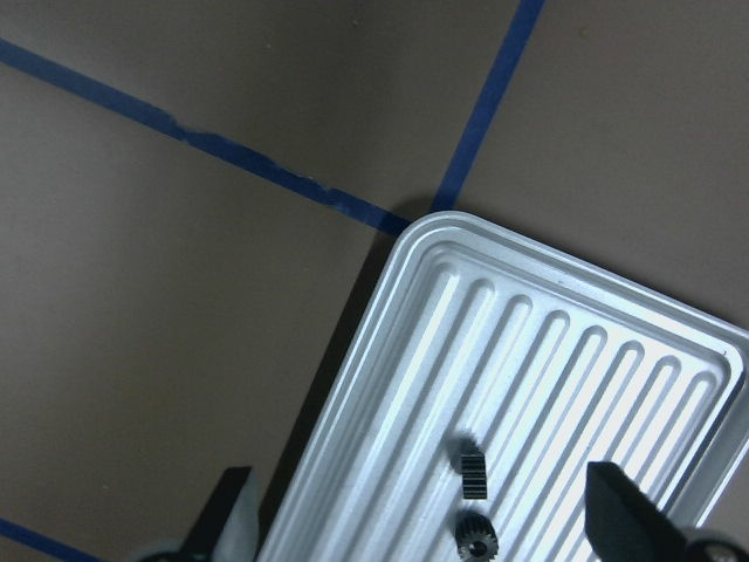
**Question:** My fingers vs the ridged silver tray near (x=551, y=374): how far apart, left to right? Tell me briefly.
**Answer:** I'd say 8 centimetres right.

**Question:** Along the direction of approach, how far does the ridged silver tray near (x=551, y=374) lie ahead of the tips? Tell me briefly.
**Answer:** About 12 centimetres along the axis.

